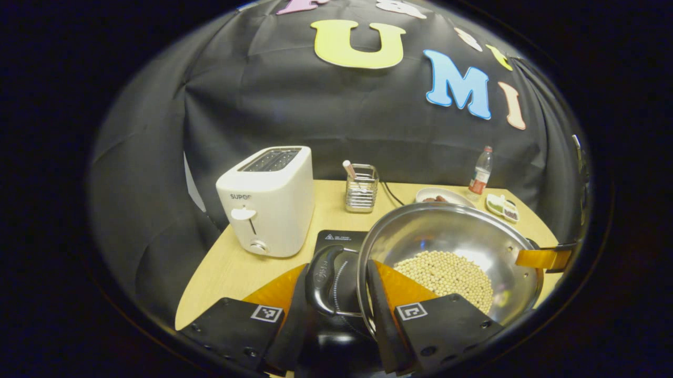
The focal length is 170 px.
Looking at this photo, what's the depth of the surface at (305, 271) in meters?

I'd estimate 0.120 meters.

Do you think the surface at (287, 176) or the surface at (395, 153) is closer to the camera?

The surface at (287, 176) sits closer.

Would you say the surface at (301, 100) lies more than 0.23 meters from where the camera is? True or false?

true

